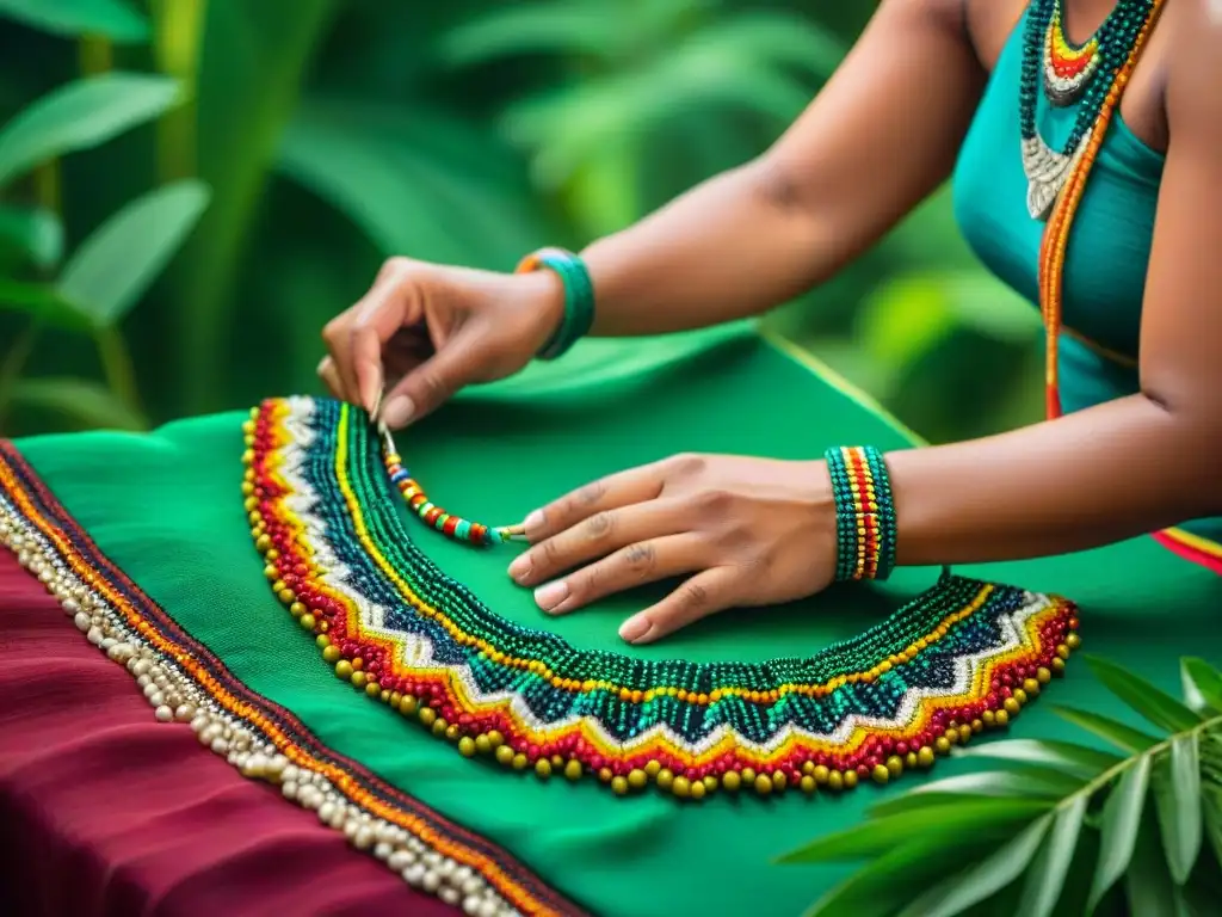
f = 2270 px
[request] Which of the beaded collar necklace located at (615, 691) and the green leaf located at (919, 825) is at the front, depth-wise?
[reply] The green leaf.
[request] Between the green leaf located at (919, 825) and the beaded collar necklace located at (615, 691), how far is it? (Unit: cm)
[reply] 20.4 centimeters.
